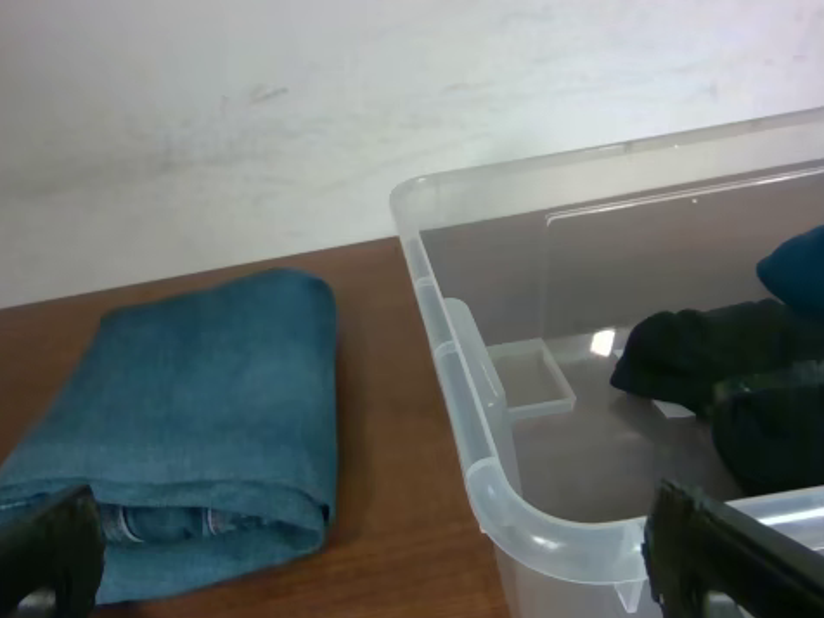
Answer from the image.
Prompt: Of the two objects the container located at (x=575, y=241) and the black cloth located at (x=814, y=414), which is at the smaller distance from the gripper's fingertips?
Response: The black cloth

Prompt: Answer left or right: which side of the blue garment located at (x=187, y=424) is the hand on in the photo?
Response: Right

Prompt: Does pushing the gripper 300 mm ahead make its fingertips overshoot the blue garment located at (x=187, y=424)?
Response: Yes

